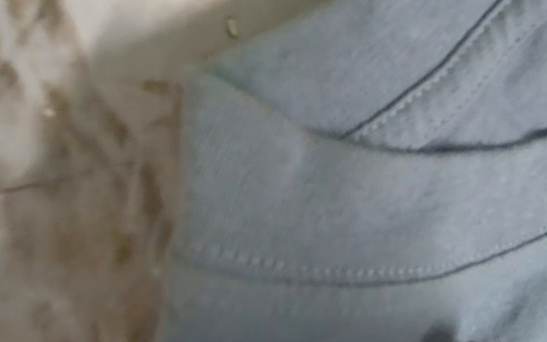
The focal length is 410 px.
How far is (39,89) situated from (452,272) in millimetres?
89

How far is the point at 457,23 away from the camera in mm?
76

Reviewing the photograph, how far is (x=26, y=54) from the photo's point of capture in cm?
7.2

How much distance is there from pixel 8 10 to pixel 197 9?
0.03 metres

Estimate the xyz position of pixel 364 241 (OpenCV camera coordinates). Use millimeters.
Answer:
(20, 14, 86)

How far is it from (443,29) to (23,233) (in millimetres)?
86

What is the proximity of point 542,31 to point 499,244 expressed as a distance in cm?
4.7

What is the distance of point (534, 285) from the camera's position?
0.10m

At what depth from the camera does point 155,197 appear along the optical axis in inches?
3.30

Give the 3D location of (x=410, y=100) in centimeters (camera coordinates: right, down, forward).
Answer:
(2.9, -1.4, 8.0)

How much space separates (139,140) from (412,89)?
5.4cm

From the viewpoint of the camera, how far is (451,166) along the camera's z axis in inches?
3.30

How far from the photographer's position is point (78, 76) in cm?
7.5

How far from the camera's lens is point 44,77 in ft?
0.24

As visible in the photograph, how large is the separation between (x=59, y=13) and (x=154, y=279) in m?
0.05

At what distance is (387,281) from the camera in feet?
0.29

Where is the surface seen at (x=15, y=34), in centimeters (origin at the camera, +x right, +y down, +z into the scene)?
(-4.1, -2.1, 7.1)

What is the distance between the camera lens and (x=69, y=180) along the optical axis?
0.261 ft
